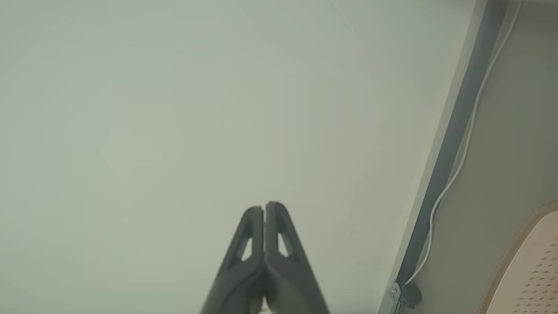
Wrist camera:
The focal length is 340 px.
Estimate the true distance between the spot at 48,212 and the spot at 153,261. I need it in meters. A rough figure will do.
In the real scene, the spot at 48,212 and the spot at 153,261 are separated by 0.27 meters, point to point.
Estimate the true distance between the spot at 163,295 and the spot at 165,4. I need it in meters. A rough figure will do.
In the real scene, the spot at 163,295 and the spot at 165,4 are separated by 0.74 meters, point to point.
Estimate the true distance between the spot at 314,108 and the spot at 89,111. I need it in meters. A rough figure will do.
In the real scene, the spot at 314,108 and the spot at 89,111 are separated by 0.46 meters, point to point.
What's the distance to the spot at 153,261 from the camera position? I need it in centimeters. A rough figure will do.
Seen from the camera, the spot at 153,261 lies at a depth of 87 centimeters.
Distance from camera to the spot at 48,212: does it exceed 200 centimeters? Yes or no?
no
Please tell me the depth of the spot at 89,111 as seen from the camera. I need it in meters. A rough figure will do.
The spot at 89,111 has a depth from the camera of 0.67 meters.
